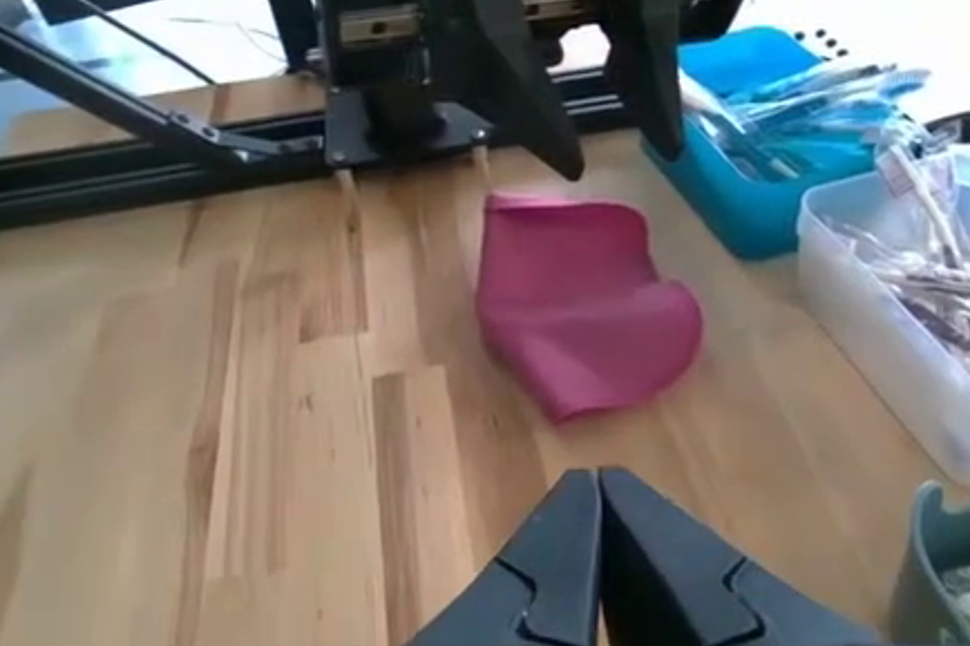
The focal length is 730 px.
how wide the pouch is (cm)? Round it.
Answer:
13
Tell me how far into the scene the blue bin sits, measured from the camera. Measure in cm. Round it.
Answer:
50
